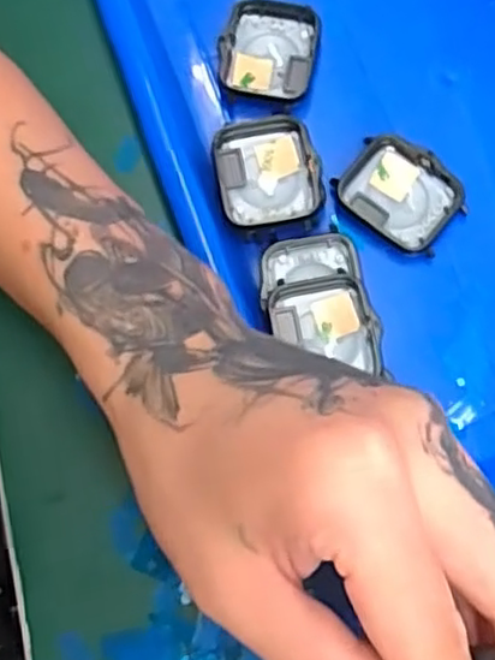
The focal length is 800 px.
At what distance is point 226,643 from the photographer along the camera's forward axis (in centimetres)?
28.7

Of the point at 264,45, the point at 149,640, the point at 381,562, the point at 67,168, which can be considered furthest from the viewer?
the point at 264,45

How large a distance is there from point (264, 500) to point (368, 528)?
0.023 m

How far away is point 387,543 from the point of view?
0.165m

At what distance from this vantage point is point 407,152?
12.28 inches

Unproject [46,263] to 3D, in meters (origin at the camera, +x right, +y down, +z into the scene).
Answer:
(-0.057, -0.019, 0.231)

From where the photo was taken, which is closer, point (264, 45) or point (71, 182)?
point (71, 182)

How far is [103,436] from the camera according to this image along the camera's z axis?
0.305 meters

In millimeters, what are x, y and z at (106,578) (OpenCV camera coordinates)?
(-51, 90, 292)

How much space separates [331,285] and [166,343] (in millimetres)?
98

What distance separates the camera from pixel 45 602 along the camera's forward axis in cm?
29.2

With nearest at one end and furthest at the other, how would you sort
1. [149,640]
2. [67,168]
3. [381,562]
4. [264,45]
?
[381,562], [67,168], [149,640], [264,45]

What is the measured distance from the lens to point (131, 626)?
11.39 inches

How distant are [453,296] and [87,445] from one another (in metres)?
0.152

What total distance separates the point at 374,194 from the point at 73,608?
192mm

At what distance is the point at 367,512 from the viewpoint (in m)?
0.165

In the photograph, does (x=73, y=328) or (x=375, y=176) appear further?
(x=375, y=176)

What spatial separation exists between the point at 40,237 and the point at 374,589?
0.448 feet

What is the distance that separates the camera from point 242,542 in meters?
0.188

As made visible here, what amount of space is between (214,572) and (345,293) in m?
0.133

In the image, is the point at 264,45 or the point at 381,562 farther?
the point at 264,45

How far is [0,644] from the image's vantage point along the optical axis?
40.3cm

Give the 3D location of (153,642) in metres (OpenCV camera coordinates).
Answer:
(-0.033, 0.111, 0.288)
